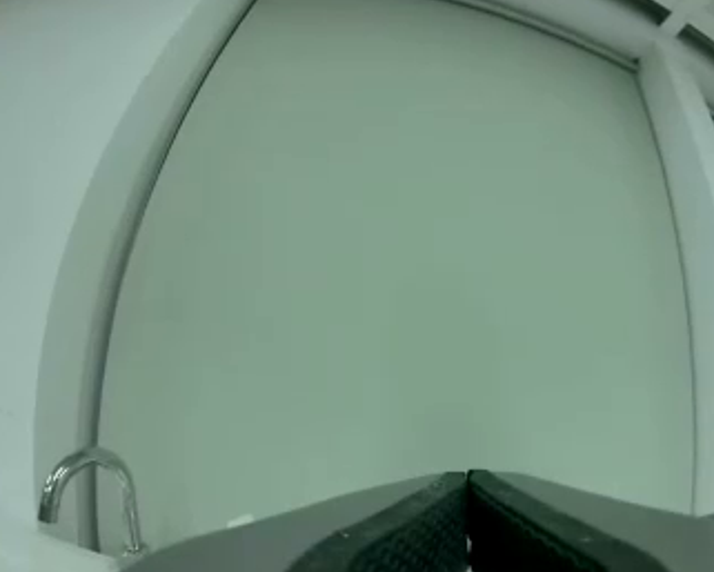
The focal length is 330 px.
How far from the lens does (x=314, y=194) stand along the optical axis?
2.482 ft

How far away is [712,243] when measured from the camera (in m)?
0.624

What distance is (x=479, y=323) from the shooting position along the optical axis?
0.668 meters

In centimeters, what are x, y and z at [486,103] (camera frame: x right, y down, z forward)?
(33.8, -53.9, 86.6)

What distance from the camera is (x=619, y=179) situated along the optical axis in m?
0.812

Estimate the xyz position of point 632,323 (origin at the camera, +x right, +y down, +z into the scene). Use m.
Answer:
(0.705, 0.088, 0.670)

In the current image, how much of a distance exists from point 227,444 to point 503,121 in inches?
40.29

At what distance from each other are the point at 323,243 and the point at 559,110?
0.851 m

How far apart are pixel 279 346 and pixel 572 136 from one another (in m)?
0.998

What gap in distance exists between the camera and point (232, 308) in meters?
0.679

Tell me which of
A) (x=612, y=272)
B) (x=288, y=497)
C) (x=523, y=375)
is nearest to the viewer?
(x=288, y=497)

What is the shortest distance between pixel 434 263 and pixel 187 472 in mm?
639

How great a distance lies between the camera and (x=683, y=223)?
2.413 feet

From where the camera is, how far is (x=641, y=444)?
0.572 m

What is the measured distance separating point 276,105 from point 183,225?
37.0cm

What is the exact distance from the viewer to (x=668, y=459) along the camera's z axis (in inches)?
21.79

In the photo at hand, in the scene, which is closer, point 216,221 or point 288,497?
point 288,497

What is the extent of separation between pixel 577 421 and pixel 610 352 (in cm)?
20.3

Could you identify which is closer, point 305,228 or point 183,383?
point 183,383

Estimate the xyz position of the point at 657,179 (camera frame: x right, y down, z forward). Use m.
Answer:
(0.985, -0.409, 0.827)

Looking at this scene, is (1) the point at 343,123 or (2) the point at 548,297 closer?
(2) the point at 548,297

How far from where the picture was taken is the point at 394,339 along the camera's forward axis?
65.8 centimetres

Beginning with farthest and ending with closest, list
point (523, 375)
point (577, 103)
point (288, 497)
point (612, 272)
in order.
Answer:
point (577, 103)
point (612, 272)
point (523, 375)
point (288, 497)
